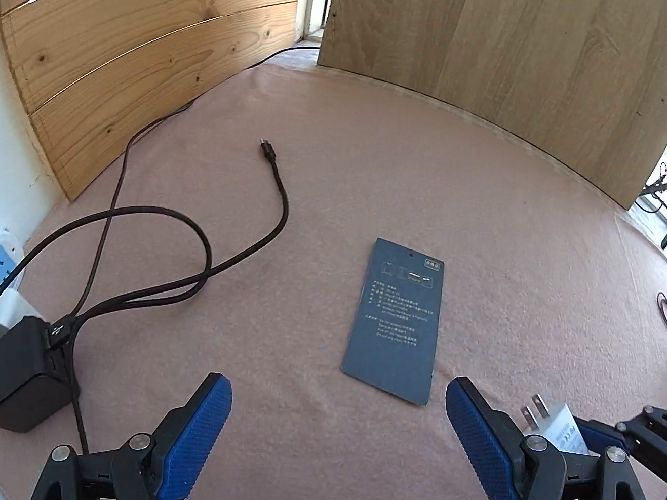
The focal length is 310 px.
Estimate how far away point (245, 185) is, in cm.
21.5
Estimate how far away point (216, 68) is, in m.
0.282
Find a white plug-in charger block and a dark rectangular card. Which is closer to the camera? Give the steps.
White plug-in charger block: pixel (555, 424), depth ≈ 13.0 cm
Dark rectangular card: pixel (392, 342), depth ≈ 17.1 cm
Depths: 13.0 < 17.1
Closer to the camera: white plug-in charger block
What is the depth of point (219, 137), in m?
0.243
